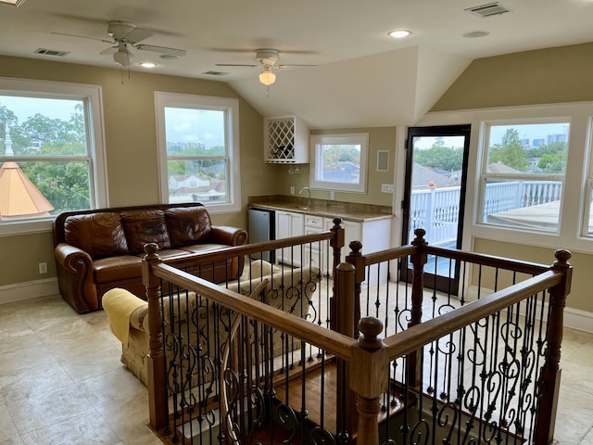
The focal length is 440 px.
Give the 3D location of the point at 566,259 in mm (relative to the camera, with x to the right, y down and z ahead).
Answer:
(1459, 198, 2373)

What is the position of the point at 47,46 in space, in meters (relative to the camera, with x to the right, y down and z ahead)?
(-2.50, -1.76, 4.41)

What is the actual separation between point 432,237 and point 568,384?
99.7 inches

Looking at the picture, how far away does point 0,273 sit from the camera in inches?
199

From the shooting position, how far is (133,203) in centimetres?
591

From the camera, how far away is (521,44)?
4219 millimetres

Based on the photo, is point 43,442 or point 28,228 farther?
point 28,228

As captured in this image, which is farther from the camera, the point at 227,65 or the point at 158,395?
the point at 227,65

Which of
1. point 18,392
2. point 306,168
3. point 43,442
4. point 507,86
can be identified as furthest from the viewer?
point 306,168

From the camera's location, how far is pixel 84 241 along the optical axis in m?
5.11

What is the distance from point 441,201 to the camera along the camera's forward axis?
18.2ft

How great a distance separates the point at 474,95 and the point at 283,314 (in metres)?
4.25

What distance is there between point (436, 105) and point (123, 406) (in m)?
4.53

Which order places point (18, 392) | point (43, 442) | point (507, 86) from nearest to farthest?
point (43, 442)
point (18, 392)
point (507, 86)

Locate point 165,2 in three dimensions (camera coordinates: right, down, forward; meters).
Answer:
(-0.91, -1.53, 3.06)

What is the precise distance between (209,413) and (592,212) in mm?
4013

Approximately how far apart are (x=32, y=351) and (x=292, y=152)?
4.27 m

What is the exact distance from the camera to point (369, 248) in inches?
222

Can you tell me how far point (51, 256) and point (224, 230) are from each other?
2.14 m

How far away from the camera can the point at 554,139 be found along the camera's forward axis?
14.8 feet

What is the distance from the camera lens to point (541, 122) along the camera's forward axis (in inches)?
179

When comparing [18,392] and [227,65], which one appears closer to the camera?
[18,392]

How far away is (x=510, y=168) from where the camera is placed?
15.9ft
